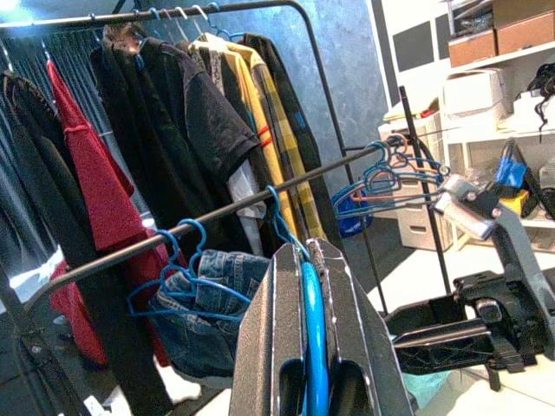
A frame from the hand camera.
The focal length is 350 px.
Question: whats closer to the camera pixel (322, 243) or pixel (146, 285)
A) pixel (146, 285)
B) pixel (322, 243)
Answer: B

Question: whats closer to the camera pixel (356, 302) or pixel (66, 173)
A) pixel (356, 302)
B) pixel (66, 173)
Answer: A

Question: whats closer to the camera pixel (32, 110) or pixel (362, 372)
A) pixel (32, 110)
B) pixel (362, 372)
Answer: B

